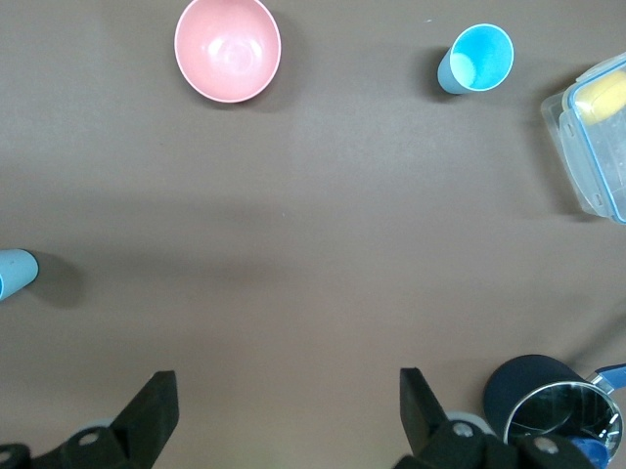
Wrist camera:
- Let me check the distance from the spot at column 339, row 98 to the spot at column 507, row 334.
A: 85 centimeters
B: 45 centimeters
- B
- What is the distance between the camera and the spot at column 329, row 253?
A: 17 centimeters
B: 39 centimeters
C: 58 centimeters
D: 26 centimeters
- C
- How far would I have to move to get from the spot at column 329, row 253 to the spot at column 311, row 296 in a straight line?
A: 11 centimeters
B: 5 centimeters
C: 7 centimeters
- C
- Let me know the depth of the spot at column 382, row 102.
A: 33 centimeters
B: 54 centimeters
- B
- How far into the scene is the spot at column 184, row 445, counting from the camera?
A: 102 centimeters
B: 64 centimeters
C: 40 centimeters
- B
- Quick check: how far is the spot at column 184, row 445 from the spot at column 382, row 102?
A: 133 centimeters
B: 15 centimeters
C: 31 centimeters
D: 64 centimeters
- D
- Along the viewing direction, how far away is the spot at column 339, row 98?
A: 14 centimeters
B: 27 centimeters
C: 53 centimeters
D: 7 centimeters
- C
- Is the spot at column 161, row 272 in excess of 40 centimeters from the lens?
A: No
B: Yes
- B
